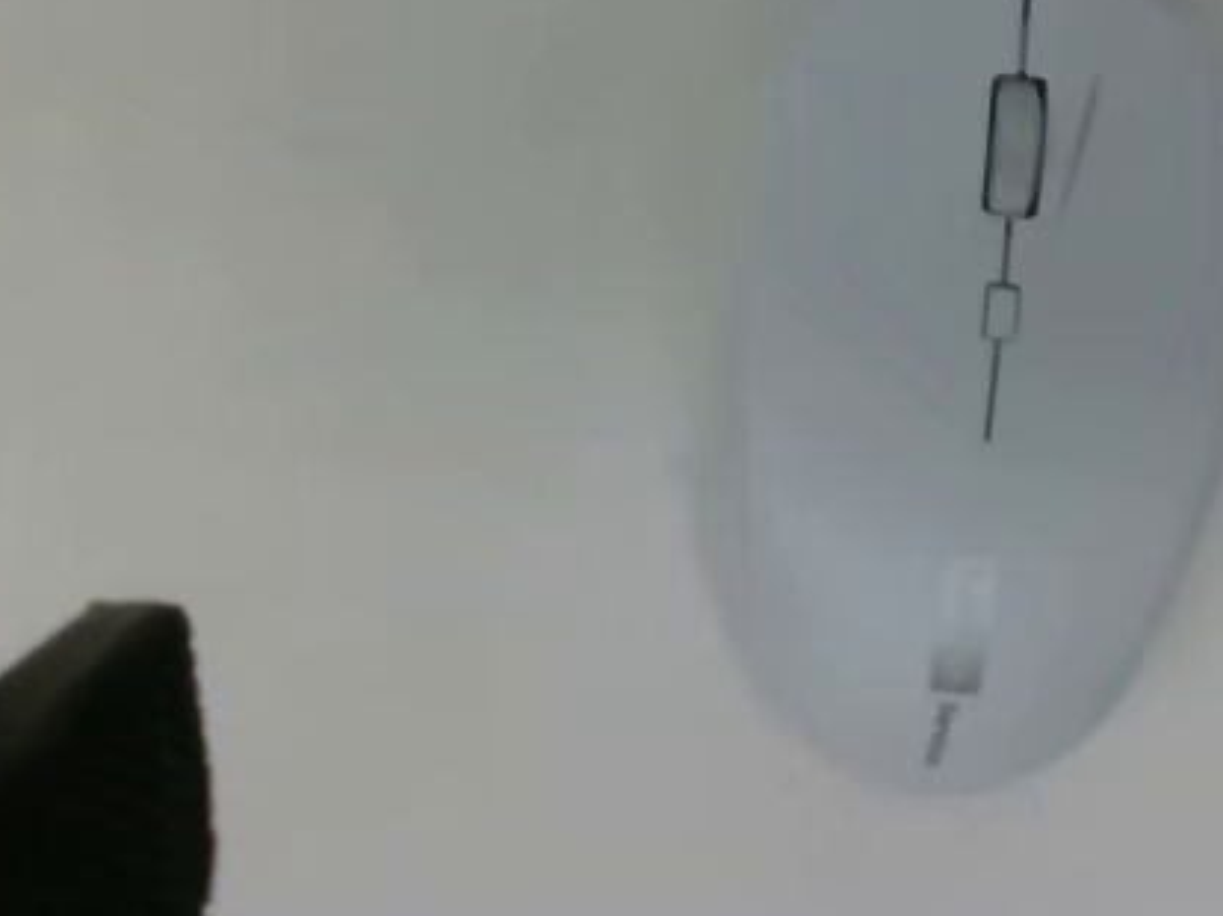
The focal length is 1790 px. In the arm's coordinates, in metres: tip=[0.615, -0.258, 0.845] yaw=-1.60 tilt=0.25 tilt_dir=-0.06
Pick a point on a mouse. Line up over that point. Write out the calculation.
Mouse: at (985, 359)
Where the gripper would land: (757, 336)
Offset right in the image ≈ 0.027 m
Offset up in the image ≈ -0.002 m
Image right, in the arm's axes = (cos(yaw), sin(yaw)) = (cos(-1.60), sin(-1.60)) = (-0.029, -1.000)
Image up, in the arm's axes = (-sin(yaw), cos(yaw)) = (1.000, -0.029)
Move = offset right * image right + offset up * image up = 0.027 * (-0.029, -1.000) + (-0.002) * (1.000, -0.029) = (-0.003, -0.027) m
Target = tip + move = (0.615, -0.258) + (-0.003, -0.027) = (0.612, -0.285) m
Distance to move = sqrt((-0.003)^2 + (-0.027)^2) = 0.027 m
Lined up before moving (within 0.02 m)? 0.027 >= 0.02, so no
